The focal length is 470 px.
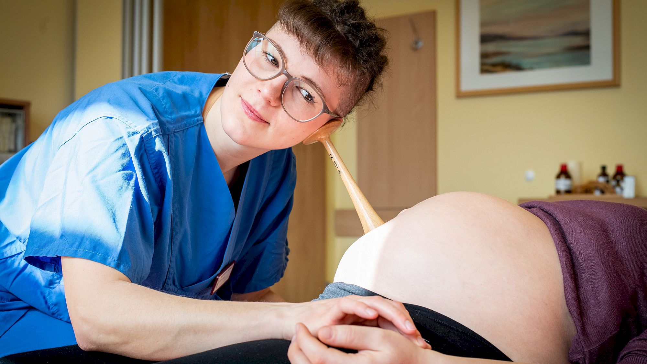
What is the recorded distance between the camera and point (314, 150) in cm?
354

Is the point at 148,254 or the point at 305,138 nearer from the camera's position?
the point at 148,254

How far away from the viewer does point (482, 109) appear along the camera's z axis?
142 inches

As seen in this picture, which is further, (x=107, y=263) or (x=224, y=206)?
(x=224, y=206)

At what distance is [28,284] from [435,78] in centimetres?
332

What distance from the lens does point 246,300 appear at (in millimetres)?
1372

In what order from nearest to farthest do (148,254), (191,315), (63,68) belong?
1. (191,315)
2. (148,254)
3. (63,68)

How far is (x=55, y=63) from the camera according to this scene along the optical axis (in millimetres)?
2406

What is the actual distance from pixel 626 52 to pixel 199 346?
362 cm

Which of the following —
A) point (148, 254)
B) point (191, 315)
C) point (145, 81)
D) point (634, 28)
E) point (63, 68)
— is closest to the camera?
point (191, 315)

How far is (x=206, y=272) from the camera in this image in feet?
3.71

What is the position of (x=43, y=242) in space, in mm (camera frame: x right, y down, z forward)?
(-421, 90, 713)

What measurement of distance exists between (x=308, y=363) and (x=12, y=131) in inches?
89.2

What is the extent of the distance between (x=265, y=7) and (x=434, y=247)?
8.11ft

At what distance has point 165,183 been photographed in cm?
88

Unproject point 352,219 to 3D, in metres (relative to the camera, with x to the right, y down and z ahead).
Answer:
(0.24, 0.31, 3.95)

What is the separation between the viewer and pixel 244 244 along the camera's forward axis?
1.31 metres

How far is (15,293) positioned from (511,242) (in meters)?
0.89

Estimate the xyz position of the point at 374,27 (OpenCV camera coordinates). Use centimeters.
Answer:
(12, -36, 112)

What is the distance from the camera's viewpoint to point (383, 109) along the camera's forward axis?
12.7ft

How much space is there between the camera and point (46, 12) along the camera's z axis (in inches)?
93.4

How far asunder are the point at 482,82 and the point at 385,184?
109cm
